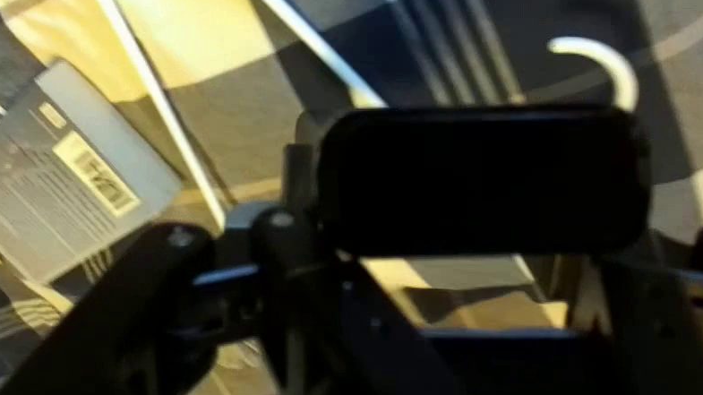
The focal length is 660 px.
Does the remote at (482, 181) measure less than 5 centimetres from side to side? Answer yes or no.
Yes

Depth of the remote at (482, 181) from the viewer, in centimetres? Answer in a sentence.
The z-distance from the camera to the remote at (482, 181) is 10.0 centimetres.

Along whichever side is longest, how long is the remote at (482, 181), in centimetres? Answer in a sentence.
At its longest, the remote at (482, 181) measures roughly 5.1 centimetres.

